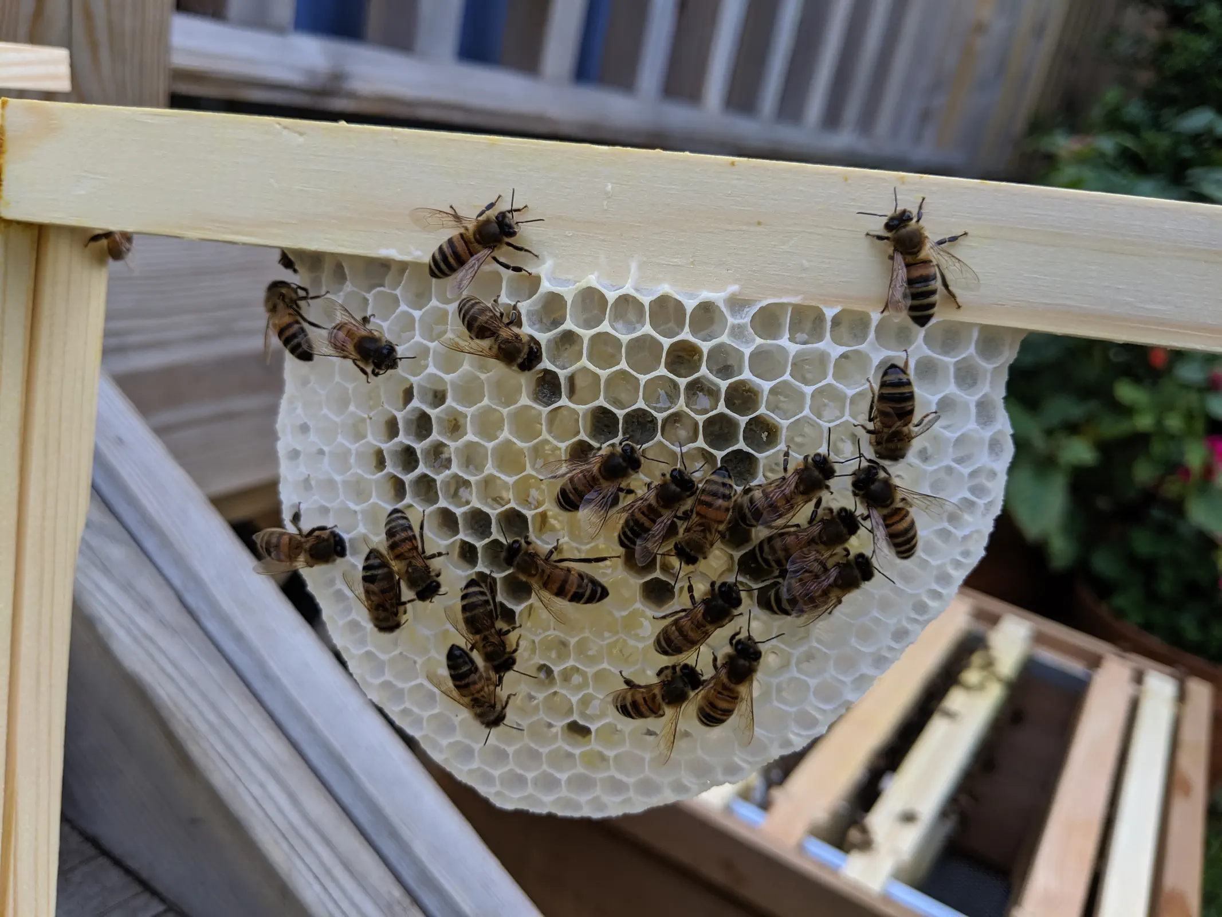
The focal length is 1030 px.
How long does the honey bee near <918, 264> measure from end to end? 1.5 cm
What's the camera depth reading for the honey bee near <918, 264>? 11.7 cm
